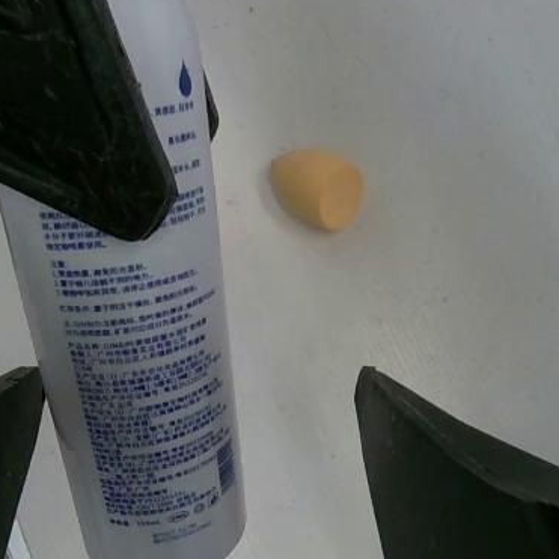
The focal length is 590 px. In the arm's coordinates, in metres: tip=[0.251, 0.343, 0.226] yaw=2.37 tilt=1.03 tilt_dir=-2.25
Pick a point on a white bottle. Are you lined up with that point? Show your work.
White bottle: at (127, 317)
Spot straight below the gripper: (198, 380)
Gap right in the picture ~ -0.006 m
Gap up in the picture ~ 0.010 m
Picture right, in the arm's axes = (cos(yaw), sin(yaw)) = (cos(2.37), sin(2.37)) = (-0.717, 0.697)
Picture up, in the arm's axes = (-sin(yaw), cos(yaw)) = (-0.697, -0.717)
Move = gap right * picture right + gap up * picture up = -0.006 * (-0.717, 0.697) + 0.010 * (-0.697, -0.717) = (-0.003, -0.011) m
Target = tip + move = (0.251, 0.343) + (-0.003, -0.011) = (0.248, 0.332) m
Length of the move = sqrt((-0.003)**2 + (-0.011)**2) = 0.011 m
Lined up (within 0.02 m)? 0.011 < 0.02, so yes
